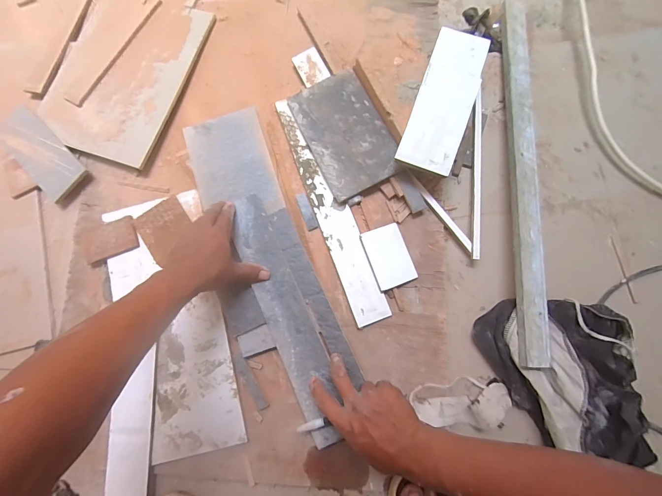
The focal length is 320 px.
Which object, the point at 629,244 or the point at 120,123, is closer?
the point at 629,244

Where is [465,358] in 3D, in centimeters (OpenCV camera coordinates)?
(20.5, 16.9, 49.3)

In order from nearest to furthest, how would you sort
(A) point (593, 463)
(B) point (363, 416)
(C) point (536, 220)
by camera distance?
(A) point (593, 463), (B) point (363, 416), (C) point (536, 220)

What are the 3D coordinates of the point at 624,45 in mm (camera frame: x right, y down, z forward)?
(511, -354, 564)

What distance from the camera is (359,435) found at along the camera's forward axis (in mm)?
373

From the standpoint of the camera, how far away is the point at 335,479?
0.469 metres

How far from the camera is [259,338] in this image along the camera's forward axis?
0.485 m

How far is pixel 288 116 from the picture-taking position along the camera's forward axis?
1.799 feet

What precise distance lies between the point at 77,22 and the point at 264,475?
89.4cm

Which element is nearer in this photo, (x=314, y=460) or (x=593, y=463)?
(x=593, y=463)

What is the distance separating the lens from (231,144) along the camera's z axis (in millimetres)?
544

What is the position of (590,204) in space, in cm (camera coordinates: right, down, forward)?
(40.8, -6.8, 50.9)

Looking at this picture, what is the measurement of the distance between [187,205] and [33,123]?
0.321 meters

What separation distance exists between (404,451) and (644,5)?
838 millimetres

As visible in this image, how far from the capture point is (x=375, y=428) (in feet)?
1.215

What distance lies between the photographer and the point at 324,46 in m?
0.575

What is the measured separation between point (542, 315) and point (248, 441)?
0.450m

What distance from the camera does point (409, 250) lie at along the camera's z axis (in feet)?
1.672

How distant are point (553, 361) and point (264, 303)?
0.399 m

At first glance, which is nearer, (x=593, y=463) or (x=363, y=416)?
(x=593, y=463)

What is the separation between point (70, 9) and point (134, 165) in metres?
0.417

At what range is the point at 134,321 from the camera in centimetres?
30.1

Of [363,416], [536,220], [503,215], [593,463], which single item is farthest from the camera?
[503,215]
